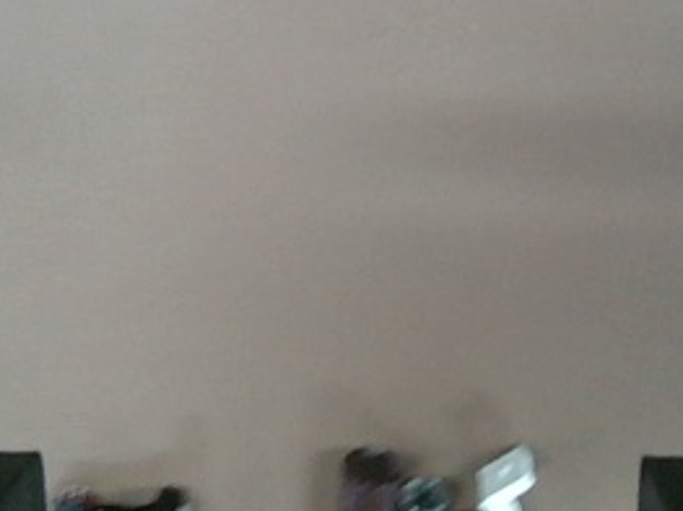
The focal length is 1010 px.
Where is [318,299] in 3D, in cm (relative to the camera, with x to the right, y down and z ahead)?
(-1.0, 1.9, 46.5)

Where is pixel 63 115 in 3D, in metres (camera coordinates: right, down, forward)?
(-0.117, -0.060, 0.430)

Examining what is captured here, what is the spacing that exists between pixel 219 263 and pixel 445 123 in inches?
4.68

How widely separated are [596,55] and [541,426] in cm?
18.2

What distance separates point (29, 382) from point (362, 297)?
6.27 inches

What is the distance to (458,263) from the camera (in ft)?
1.497

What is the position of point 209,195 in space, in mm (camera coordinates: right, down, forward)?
(-57, -27, 444)

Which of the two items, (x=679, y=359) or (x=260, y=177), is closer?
(x=260, y=177)

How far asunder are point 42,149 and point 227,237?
8.7 centimetres

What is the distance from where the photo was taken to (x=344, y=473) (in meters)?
0.491

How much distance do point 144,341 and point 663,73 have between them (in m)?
0.261

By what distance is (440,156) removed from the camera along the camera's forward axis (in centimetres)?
43.5

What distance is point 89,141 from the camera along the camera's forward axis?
1.426ft

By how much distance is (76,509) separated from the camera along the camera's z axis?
49.9cm

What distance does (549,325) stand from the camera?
468 mm

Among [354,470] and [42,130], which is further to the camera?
[354,470]

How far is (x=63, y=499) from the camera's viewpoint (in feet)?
1.648

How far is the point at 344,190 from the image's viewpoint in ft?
1.451

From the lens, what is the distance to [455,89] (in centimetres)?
42.3

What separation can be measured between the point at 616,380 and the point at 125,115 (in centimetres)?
25.6
